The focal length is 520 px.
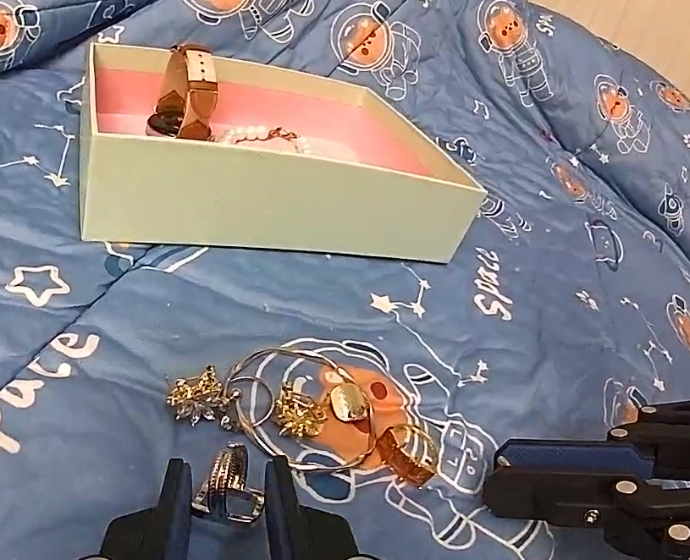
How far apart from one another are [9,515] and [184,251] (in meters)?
0.137

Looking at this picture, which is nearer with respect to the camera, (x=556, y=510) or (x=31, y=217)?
(x=556, y=510)

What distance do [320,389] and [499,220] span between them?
0.255m

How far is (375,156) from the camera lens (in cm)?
36.3

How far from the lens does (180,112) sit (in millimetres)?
305

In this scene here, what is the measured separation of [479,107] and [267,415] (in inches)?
19.27

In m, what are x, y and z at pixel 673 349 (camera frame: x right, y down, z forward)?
(0.284, 0.048, 0.376)

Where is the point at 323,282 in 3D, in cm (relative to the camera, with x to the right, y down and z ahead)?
(-0.9, 0.1, 23.2)

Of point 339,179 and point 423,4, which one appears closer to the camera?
point 339,179

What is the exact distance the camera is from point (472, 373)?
0.229m

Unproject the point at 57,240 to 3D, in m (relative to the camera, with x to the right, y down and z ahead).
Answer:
(-0.114, -0.018, 0.185)

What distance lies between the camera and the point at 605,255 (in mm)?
434

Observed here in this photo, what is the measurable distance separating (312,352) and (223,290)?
0.044 metres

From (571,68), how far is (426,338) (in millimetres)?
531

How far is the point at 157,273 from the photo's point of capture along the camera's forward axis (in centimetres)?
19.6

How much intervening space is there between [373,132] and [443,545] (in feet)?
0.942

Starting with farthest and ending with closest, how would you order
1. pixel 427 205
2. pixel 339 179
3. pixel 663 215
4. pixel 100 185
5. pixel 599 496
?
pixel 663 215
pixel 427 205
pixel 339 179
pixel 100 185
pixel 599 496

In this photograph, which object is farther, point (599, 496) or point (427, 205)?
point (427, 205)

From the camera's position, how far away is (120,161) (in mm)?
180

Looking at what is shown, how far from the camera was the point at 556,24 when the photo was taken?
61.4cm

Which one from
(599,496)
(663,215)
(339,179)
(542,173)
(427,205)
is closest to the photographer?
(599,496)

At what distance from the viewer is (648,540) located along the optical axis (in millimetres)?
112

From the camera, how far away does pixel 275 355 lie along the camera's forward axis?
0.609ft
